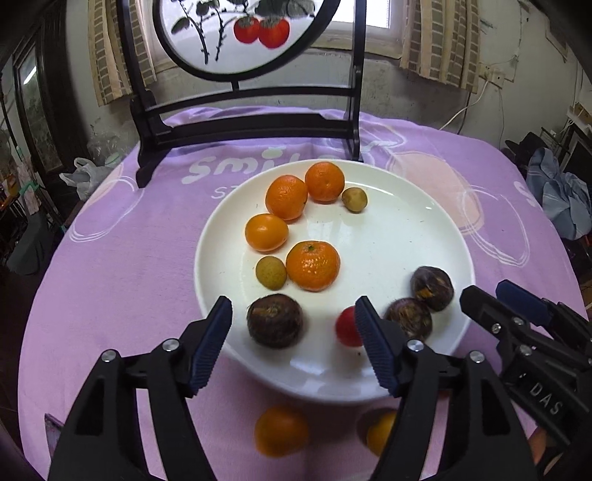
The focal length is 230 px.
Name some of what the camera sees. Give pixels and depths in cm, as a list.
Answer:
- red tomato (346,328): 14.3 cm
- big white plate (407,222): 23.4 cm
- dark brown fruit (275,320): 14.9 cm

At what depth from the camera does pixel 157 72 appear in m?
0.66

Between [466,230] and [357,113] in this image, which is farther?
[357,113]

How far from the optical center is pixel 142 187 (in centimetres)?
30.8

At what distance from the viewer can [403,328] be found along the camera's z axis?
0.14 metres

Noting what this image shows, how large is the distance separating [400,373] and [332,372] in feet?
0.30

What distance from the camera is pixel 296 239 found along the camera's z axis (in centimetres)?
22.6

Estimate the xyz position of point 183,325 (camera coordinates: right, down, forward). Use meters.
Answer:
(-0.095, 0.071, 0.174)

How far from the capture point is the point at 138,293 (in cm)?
19.0

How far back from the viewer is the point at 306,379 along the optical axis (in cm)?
13.2

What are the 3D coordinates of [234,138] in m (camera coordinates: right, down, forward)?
(-0.093, -0.168, 0.326)

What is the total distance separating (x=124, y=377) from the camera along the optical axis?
0.185ft

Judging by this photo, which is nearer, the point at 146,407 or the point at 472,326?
the point at 146,407

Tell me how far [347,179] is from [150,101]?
0.35 m

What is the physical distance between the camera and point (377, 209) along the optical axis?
0.25 metres

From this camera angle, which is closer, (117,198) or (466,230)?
(466,230)

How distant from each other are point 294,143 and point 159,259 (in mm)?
261

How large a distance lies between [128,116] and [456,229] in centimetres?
132.6
